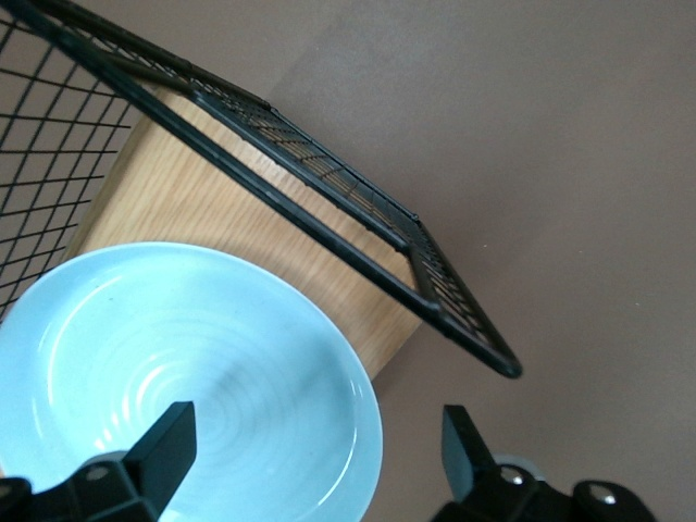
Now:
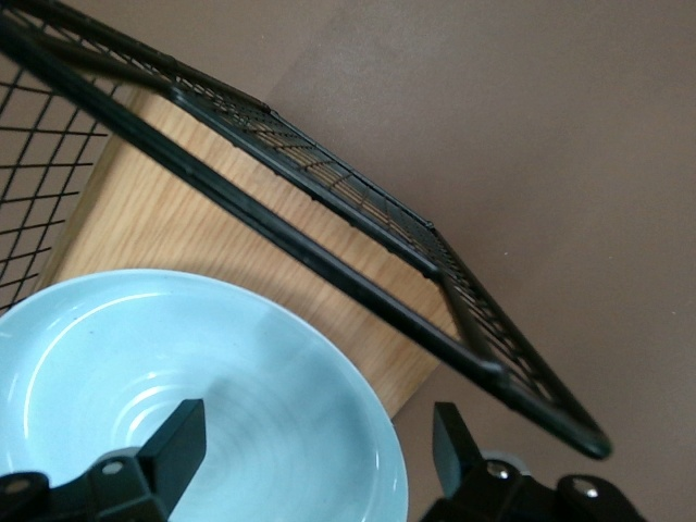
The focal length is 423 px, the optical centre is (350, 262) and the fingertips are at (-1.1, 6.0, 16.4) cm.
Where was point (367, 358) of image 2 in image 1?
[351, 326]
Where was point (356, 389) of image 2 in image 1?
[341, 354]
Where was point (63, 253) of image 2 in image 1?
[88, 230]
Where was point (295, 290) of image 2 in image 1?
[290, 265]
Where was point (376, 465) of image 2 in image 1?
[356, 421]
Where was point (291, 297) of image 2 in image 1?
[287, 270]
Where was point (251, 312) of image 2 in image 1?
[251, 283]
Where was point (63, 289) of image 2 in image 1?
[87, 260]
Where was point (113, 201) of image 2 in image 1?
[134, 185]
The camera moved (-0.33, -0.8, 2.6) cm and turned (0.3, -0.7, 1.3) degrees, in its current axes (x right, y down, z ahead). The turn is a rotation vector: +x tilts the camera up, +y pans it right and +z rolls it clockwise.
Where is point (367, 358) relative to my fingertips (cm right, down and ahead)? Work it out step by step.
In image 1: (351, 326)
Lens distortion: small
Without the rotation = (351, 326) rotated by (-0.3, 0.7, -1.3) degrees = (358, 328)
Parallax in y = 328 - 358 = -30 px
Pixels from centre = 328 - 262 = 66 px
Depth = (focal length × move down - pixels from centre × move ahead) / parallax = (423 × (-0.8) - 66 × 2.6) / (-30) = (-338.4 - 171.6) / (-30) = -510 / (-30) = 17.0 cm
Right of the camera = (x - centre x) × depth / focal length = (367 - 350) × 17.0 / 423 = 0.7 cm
Down from the camera = (y - centre y) × depth / focal length = (358 - 262) × 17.0 / 423 = 3.9 cm
From the fingertips = (right, down, depth) - fingertips = (0.7, 3.9, 17.0) - (-1.1, 6.0, 16.4) = (1.8, -2.1, 0.6) cm
Between the fingers? no
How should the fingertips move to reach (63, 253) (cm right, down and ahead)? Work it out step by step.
In image 1: (88, 230)
Lens distortion: small
Without the rotation = (88, 230) rotated by (-0.3, 0.7, -1.3) degrees = (95, 238)
Parallax in x = 95 - 63 = 32 px
Pixels from centre = 95 - 350 = -255 px
Depth = (focal length × move right - pixels from centre × move ahead) / parallax = (423 × (-0.33) - (-255) × 2.6) / 32 = (-139.59 - (-663)) / 32 = 523.41 / 32 = 16.4 cm
Right of the camera = (x - centre x) × depth / focal length = (63 - 350) × 16.4 / 423 = -11.1 cm
Down from the camera = (y - centre y) × depth / focal length = (253 - 262) × 16.4 / 423 = -0.3 cm
From the fingertips = (right, down, depth) - fingertips = (-11.1, -0.3, 16.4) - (-1.1, 6.0, 16.4) = (-10.0, -6.3, 0.0) cm
Between the fingers? no
